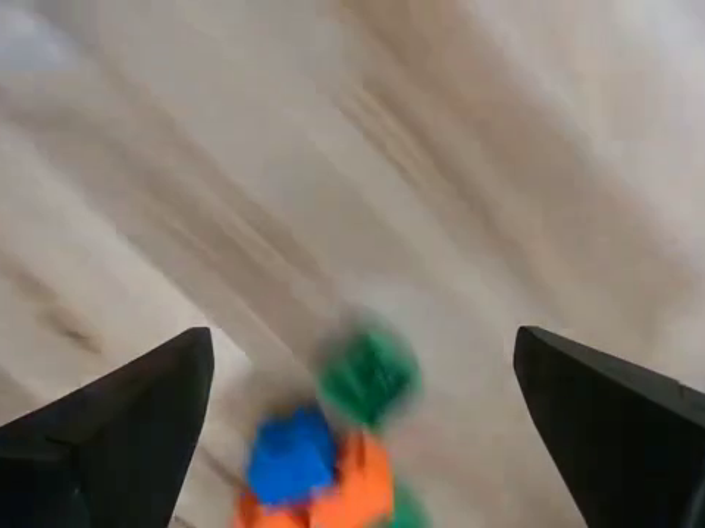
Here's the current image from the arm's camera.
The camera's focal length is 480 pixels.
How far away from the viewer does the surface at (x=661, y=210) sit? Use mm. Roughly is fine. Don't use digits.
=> Two hundred nine millimetres.
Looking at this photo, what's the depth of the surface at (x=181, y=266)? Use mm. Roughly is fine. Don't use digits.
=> Two hundred eleven millimetres.
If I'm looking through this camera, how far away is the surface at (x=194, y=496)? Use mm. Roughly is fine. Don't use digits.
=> Two hundred thirty-one millimetres.
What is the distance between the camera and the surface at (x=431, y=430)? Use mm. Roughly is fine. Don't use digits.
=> Two hundred twenty-six millimetres.
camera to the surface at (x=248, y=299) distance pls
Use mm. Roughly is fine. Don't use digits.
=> Two hundred fourteen millimetres.
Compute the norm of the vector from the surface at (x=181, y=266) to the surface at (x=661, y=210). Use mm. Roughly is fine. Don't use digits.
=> Two hundred nine millimetres.
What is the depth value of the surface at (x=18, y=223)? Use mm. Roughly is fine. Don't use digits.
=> Two hundred seven millimetres.
